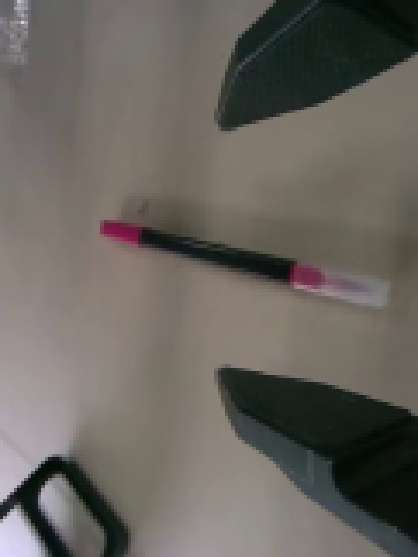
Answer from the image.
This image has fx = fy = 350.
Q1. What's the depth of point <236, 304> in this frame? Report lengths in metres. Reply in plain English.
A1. Close to 0.148 m.

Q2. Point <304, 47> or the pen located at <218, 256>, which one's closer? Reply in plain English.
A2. Point <304, 47> is nearer the lens.

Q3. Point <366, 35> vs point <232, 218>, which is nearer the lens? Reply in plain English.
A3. Point <366, 35>, by the look of it.

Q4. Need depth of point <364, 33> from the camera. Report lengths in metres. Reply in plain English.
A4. Around 0.061 m.

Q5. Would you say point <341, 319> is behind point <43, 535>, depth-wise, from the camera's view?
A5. No.

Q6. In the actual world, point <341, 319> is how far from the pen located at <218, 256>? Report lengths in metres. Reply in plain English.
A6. Somewhere around 0.055 m.

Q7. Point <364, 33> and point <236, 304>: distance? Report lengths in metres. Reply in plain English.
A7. That's roughly 0.104 m.

